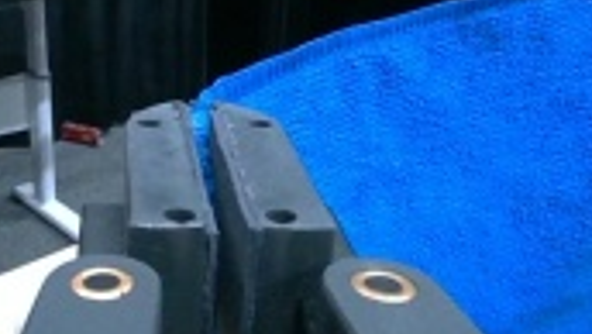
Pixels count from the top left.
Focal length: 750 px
How far does the camera sit from pixel x=194, y=67 in metres? Round it.
2.7 m.

Which of the two, pixel x=187, y=311 or pixel x=139, y=80, is further from the camera?
Pixel x=139, y=80.

Is it pixel x=166, y=56 or pixel x=266, y=273 that's farther from the camera?
Pixel x=166, y=56.

what depth is pixel x=177, y=39 at
Answer in metres. Round it.
2.6 m.

